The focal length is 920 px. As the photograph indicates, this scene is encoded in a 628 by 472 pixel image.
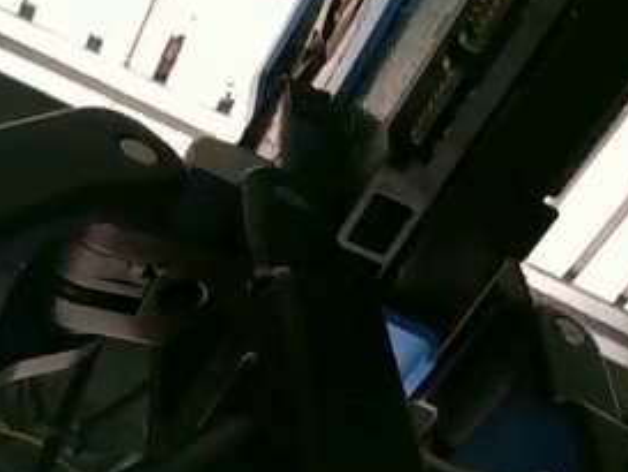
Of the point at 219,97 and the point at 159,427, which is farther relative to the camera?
the point at 219,97

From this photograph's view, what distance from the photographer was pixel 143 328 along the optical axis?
0.110 m

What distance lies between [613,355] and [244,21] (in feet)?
1.067

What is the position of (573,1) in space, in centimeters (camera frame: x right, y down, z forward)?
(3.0, -2.7, 10.4)

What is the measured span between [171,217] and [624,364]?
0.554 m

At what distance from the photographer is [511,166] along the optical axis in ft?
0.378

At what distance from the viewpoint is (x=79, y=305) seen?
0.347 feet

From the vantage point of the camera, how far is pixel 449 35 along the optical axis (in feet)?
0.380

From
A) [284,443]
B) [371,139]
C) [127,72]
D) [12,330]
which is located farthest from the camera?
[127,72]

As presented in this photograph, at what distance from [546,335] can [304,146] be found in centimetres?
4.4

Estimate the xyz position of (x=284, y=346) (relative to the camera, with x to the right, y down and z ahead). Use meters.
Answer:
(-0.003, 0.010, 0.087)

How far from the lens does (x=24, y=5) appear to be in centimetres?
50.7

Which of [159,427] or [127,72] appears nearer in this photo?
[159,427]

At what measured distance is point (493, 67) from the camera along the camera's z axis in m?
0.112

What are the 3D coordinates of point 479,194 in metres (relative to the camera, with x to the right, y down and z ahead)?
(0.021, -0.005, 0.117)

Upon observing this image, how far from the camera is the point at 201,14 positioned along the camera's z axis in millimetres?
501

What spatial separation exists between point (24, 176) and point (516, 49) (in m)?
0.058

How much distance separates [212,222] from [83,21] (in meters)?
0.427

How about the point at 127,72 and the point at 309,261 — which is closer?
the point at 309,261

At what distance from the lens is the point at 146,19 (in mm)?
505

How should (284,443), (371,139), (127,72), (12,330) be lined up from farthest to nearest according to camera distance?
(127,72), (371,139), (12,330), (284,443)

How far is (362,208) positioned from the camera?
11.9 cm
